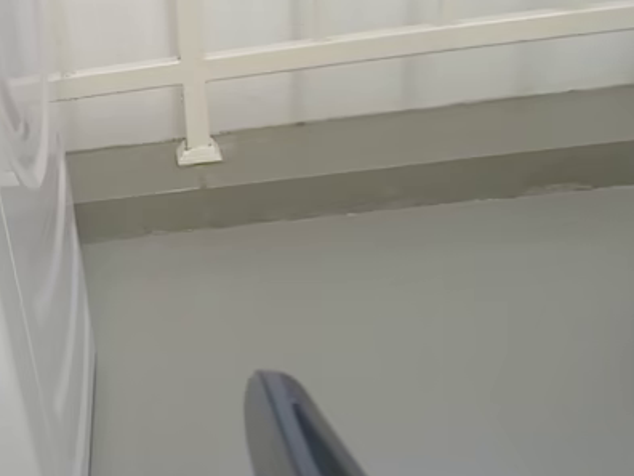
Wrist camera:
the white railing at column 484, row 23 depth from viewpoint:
131 cm
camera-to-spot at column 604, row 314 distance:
102 cm
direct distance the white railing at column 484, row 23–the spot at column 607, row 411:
67 cm
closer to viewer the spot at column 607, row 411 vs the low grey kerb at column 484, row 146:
The spot at column 607, row 411
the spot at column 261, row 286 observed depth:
107 cm
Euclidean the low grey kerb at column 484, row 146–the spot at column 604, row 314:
38 cm
